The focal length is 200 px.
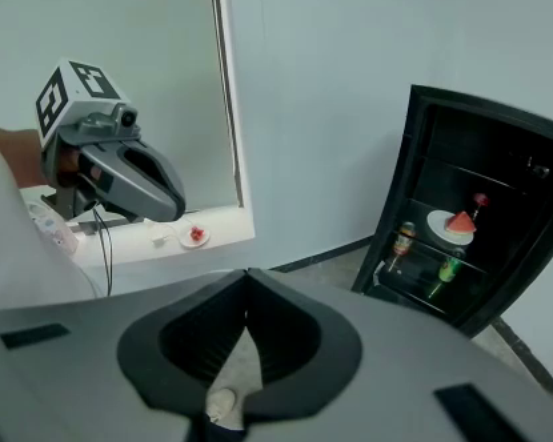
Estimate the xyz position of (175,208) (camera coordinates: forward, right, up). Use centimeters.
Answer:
(16.1, -8.7, 0.8)

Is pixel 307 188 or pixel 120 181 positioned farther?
pixel 307 188

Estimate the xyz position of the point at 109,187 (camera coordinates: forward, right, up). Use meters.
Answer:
(0.134, -0.139, 0.022)

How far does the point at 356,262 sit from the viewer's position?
128.0 centimetres

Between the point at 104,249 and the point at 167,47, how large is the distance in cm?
99.2

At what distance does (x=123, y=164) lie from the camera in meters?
0.141

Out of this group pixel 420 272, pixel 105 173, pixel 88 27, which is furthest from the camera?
pixel 420 272

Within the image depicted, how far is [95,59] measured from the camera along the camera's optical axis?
0.398m

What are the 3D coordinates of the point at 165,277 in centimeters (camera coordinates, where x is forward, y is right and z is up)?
(93.3, -54.1, -30.4)

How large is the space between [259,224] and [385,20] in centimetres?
102.9

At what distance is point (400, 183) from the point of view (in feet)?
1.465

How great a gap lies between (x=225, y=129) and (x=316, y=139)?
1.221 ft

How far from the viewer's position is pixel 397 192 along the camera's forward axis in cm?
46.4

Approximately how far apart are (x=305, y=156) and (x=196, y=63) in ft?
1.828

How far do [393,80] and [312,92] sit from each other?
43.1cm

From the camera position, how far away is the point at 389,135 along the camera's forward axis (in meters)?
0.867

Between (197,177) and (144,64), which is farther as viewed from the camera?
(197,177)

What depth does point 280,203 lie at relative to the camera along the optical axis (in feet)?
2.856

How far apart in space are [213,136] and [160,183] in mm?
672

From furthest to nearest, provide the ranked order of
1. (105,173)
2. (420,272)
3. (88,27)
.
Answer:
(420,272)
(88,27)
(105,173)

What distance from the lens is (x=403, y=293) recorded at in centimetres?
80.3

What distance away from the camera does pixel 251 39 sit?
0.439 m

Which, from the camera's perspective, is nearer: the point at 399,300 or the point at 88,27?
the point at 88,27
